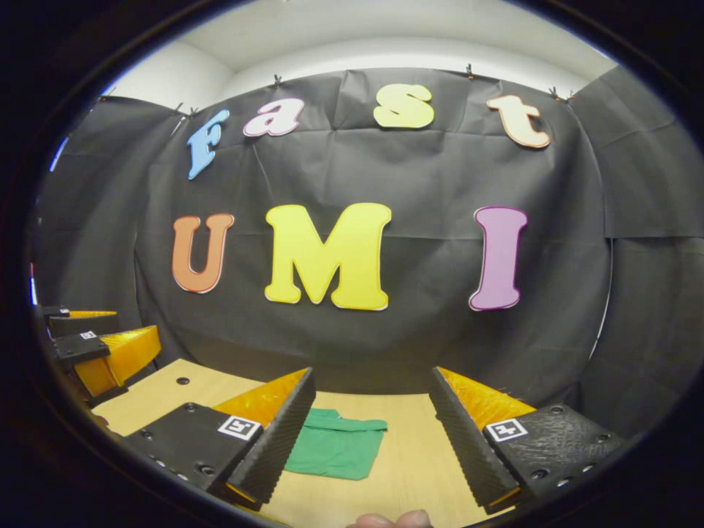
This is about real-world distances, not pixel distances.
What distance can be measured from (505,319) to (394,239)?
40.8cm

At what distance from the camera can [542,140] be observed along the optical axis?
50.9cm

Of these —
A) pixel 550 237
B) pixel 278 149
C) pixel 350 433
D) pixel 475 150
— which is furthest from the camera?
pixel 278 149

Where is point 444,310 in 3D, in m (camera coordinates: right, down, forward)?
(0.235, 0.136, 0.558)

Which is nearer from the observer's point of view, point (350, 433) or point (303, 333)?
point (350, 433)

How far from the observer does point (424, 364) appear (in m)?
0.598

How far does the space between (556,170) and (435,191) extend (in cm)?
46.7

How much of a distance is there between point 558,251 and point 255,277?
92.2 centimetres

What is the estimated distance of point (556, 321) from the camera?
490 mm

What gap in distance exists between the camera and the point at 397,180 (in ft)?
2.061

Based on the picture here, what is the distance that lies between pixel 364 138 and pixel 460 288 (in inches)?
23.35

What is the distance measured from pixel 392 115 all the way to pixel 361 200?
0.400 metres

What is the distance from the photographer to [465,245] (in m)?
0.560

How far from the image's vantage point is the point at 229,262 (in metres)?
0.668

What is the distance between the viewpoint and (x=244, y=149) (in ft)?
2.327

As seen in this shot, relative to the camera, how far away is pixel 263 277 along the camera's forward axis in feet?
2.144

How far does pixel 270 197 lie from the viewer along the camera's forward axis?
67.7cm

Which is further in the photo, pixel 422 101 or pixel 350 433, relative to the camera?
pixel 422 101

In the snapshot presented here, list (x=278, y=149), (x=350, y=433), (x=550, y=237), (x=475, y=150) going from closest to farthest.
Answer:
1. (x=350, y=433)
2. (x=550, y=237)
3. (x=475, y=150)
4. (x=278, y=149)

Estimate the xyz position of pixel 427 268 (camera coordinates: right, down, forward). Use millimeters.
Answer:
(194, 13, 577)

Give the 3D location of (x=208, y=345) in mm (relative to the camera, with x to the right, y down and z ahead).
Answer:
(-519, 319, 672)

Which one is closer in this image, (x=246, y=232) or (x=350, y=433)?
(x=350, y=433)

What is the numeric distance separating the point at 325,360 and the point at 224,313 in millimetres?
358
